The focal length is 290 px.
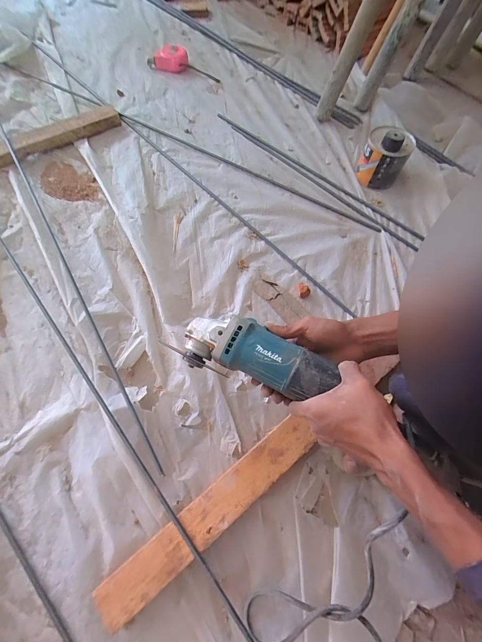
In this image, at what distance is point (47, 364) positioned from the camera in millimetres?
507

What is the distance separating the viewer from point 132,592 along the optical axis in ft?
1.17

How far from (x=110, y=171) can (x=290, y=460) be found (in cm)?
73.0

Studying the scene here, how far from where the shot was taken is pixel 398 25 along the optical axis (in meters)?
0.69

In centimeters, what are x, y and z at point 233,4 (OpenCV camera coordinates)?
(-2.9, -118.6, 108.2)

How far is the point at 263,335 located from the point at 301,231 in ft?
1.20

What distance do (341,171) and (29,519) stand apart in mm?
901

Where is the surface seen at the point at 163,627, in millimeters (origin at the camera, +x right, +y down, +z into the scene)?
(-97, 387, 364)

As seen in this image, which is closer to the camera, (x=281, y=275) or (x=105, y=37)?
(x=281, y=275)

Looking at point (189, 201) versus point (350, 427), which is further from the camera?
point (189, 201)

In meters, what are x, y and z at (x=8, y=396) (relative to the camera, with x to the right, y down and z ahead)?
(-0.390, 0.127, 0.486)

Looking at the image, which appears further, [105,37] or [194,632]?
[105,37]

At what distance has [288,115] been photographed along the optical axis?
0.81 meters

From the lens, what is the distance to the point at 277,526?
408 millimetres

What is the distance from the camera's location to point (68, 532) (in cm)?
40.4

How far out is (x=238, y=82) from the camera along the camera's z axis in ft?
2.87

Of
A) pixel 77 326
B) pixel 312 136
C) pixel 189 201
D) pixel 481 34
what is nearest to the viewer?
pixel 77 326

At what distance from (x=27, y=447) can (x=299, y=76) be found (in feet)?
3.77

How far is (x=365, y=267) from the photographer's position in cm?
59.7

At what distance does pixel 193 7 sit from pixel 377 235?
114.9cm

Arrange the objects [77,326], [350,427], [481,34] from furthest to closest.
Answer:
[481,34] → [77,326] → [350,427]

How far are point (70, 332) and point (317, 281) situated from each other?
1.565ft

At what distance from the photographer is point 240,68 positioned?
2.945 feet
